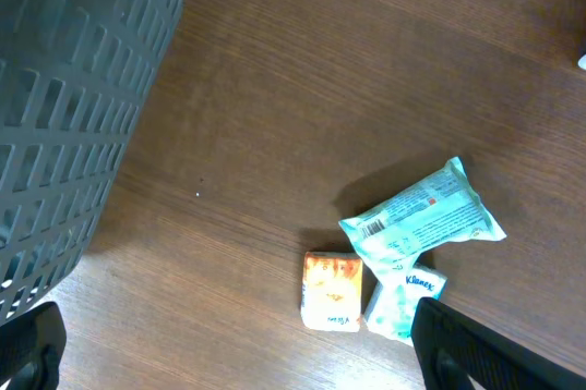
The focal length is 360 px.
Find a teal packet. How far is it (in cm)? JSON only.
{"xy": [434, 215], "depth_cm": 32.0}
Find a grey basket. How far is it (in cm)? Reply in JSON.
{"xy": [23, 72], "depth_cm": 16.1}
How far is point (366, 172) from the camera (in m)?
0.36
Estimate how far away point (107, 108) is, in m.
0.27
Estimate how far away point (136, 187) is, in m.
0.38
